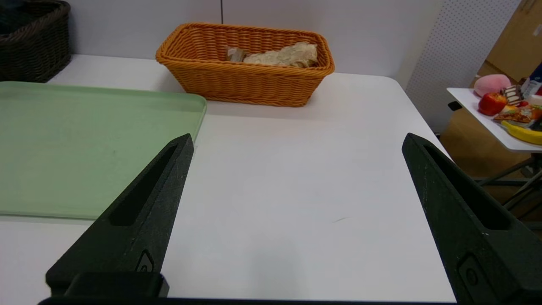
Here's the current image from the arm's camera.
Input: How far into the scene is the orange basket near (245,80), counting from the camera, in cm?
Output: Roughly 45.1 centimetres.
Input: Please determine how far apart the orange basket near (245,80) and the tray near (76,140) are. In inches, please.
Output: The distance is about 10.5 inches.
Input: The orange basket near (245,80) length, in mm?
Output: It measures roughly 277 millimetres.
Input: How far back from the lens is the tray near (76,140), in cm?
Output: Depth: 40.0 centimetres.
